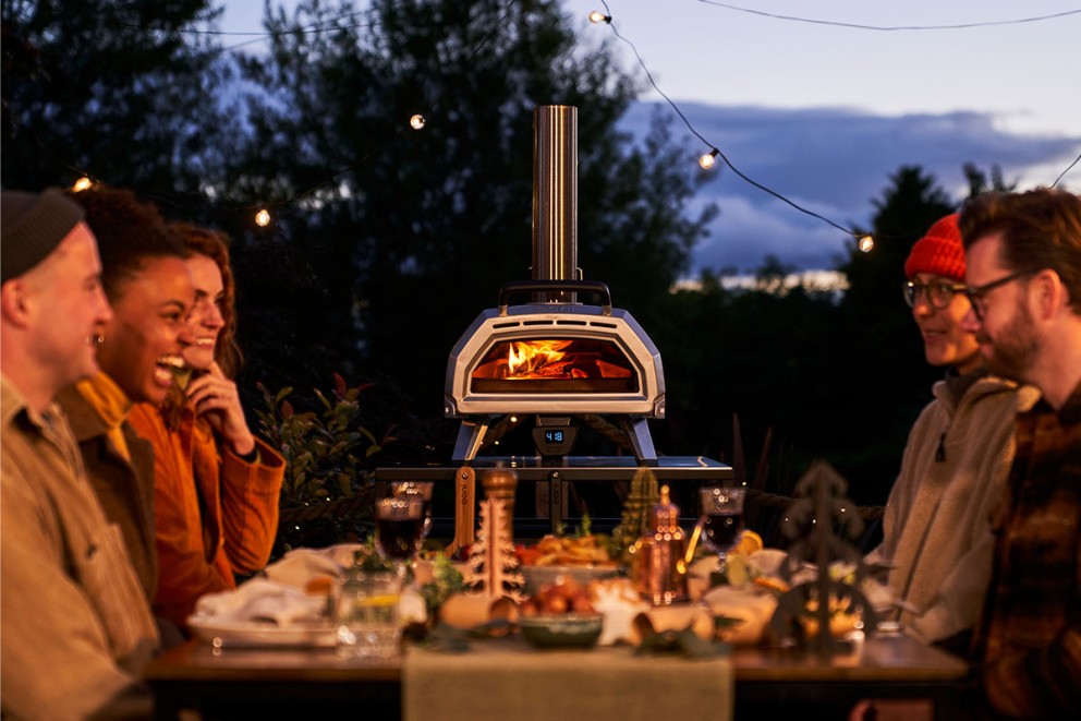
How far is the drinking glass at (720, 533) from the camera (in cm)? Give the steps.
Edges: (720, 486), (720, 569)
True span: about 15.8 cm
Apparent span = 569 - 486 = 83 px
Focal length: about 1440 px
Depth = focal length * true span / apparent span = 1440 * 15.8 / 83 = 274.1 cm
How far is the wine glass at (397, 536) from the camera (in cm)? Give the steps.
Edges: (403, 495), (403, 577)
True span: about 15.0 cm
Apparent span = 577 - 495 = 82 px
Depth = focal length * true span / apparent span = 1440 * 15.0 / 82 = 263.4 cm
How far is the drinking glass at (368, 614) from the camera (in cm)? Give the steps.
Edges: (368, 572), (368, 659)
True span: about 11.8 cm
Apparent span = 659 - 572 = 87 px
Depth = focal length * true span / apparent span = 1440 * 11.8 / 87 = 195.3 cm
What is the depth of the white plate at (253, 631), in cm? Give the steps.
Edges: (191, 632), (336, 636)
True span: about 20.3 cm
Apparent span = sqrt((336 - 191)^2 + (636 - 632)^2) = 145 px
Depth = focal length * true span / apparent span = 1440 * 20.3 / 145 = 201.6 cm
